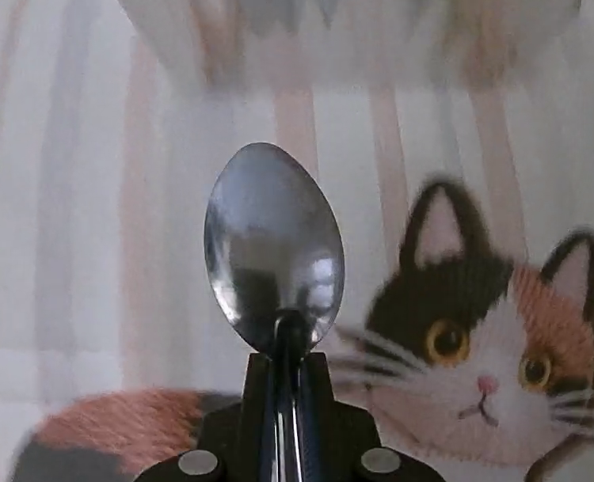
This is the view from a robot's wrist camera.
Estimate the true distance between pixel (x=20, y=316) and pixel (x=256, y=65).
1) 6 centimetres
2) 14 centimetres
2) 14 centimetres
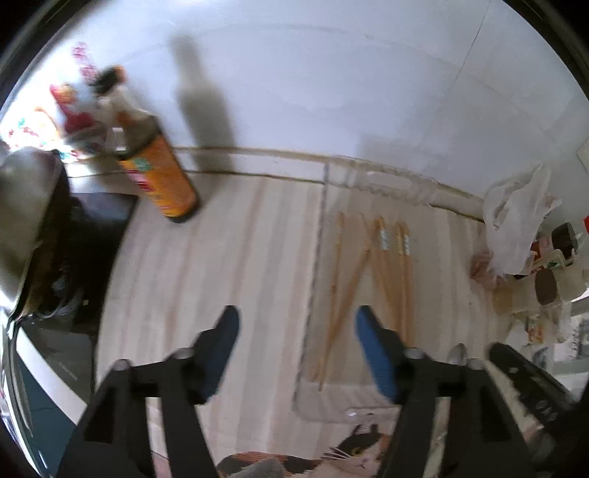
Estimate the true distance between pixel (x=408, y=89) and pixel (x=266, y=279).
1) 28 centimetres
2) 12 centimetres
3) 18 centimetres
1) 28 centimetres
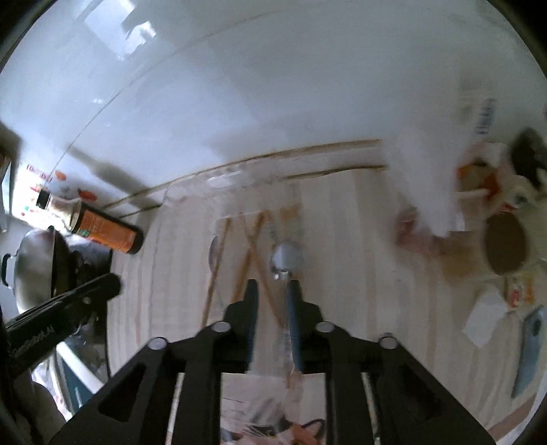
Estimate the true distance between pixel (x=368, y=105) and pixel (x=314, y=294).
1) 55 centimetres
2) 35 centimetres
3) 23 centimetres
3) 23 centimetres
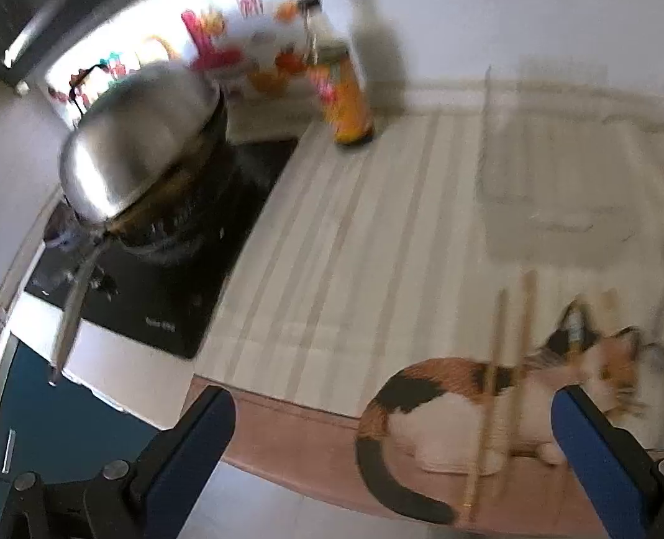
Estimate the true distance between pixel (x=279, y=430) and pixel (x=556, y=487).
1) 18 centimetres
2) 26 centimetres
2) 26 centimetres
